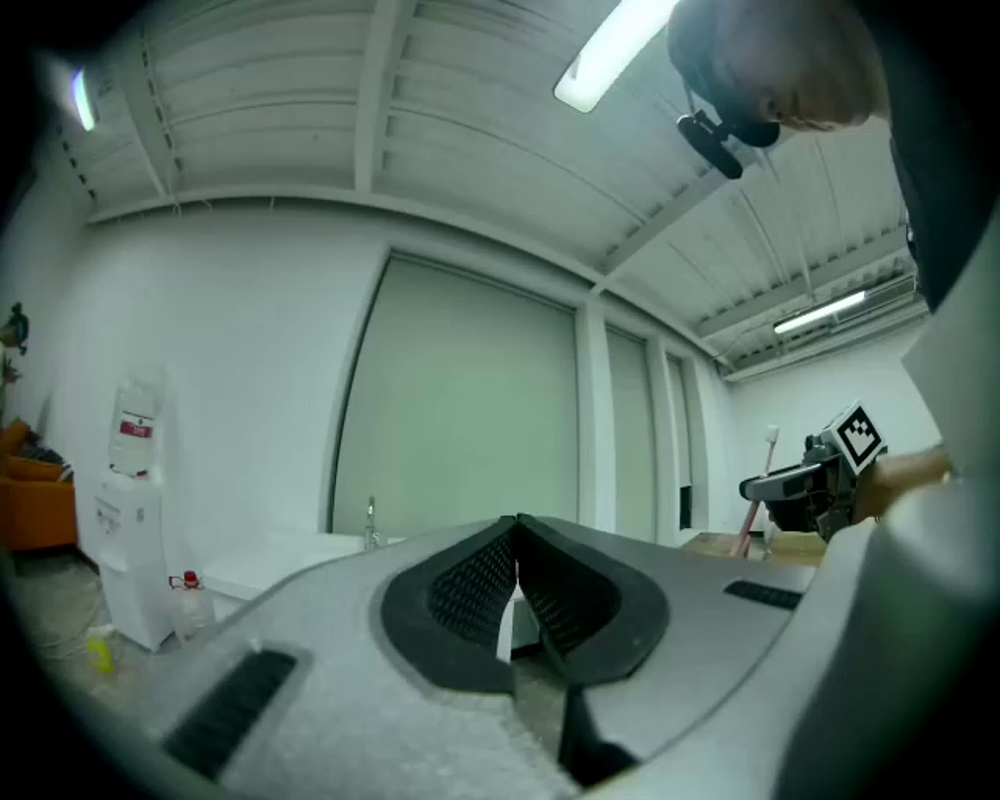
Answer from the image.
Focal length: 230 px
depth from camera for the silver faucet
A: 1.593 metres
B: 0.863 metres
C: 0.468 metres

B

